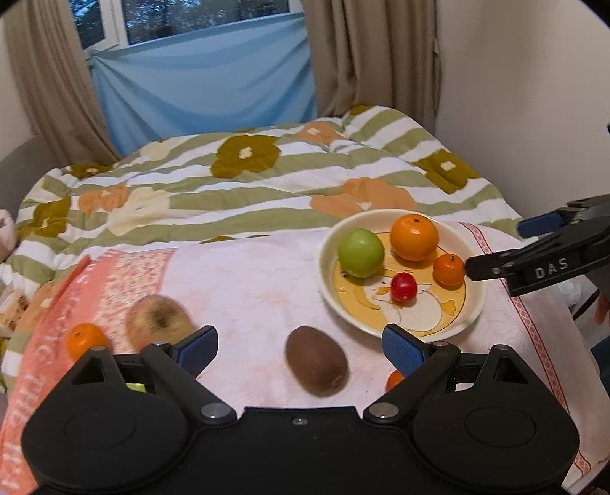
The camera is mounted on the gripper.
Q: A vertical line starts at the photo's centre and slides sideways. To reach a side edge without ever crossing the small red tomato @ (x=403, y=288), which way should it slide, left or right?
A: left
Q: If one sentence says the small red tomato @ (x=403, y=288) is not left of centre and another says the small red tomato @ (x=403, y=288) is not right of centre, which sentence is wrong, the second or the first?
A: the second
